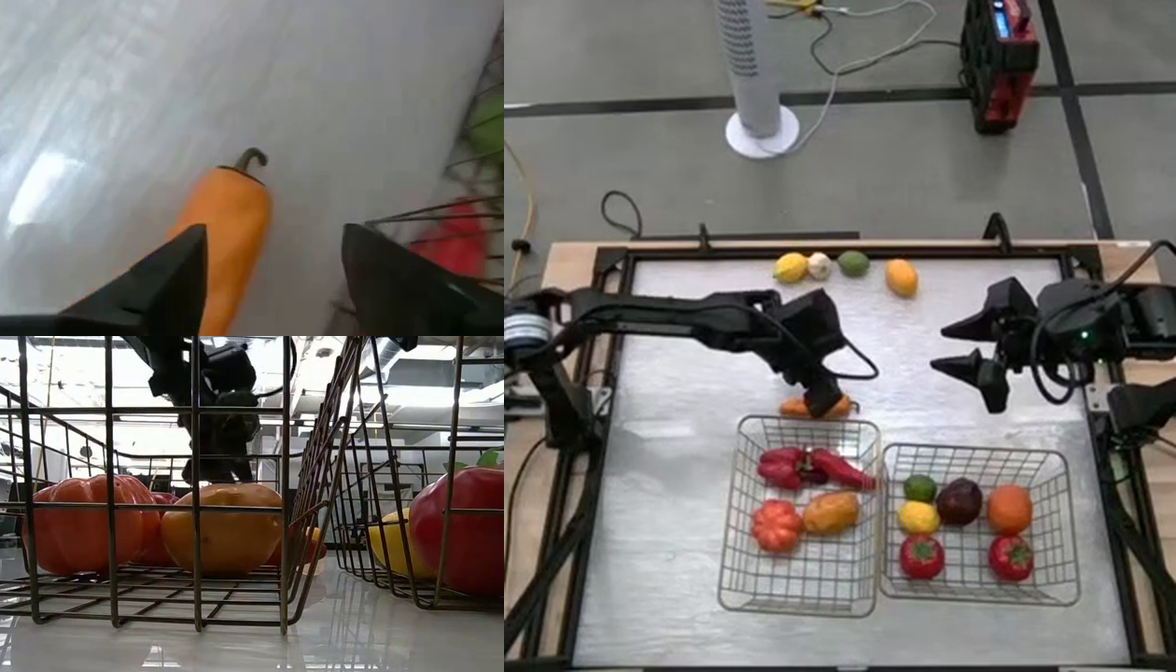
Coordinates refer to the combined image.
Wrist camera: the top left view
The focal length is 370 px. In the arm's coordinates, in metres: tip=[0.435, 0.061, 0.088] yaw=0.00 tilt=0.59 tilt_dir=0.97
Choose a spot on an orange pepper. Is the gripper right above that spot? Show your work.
Orange pepper: at (225, 236)
Going straight down, the gripper lands at: (224, 238)
Gap right in the image ≈ 0.001 m
Gap up in the image ≈ 0.001 m
Image right, in the arm's axes = (cos(yaw), sin(yaw)) = (cos(0.00), sin(0.00)) = (1.000, 0.000)
Image up, in the arm's axes = (-sin(yaw), cos(yaw)) = (0.000, 1.000)
Move = gap right × image right + gap up × image up = 0.001 × (1.000, 0.000) + 0.001 × (0.000, 1.000) = (0.001, 0.001) m
Goal = tip + move = (0.435, 0.061) + (0.001, 0.001) = (0.436, 0.062) m
Length of the move = √(0.001² + 0.001²) = 0.001 m
Lined up (within 0.02 m)? 0.001 < 0.02, so yes
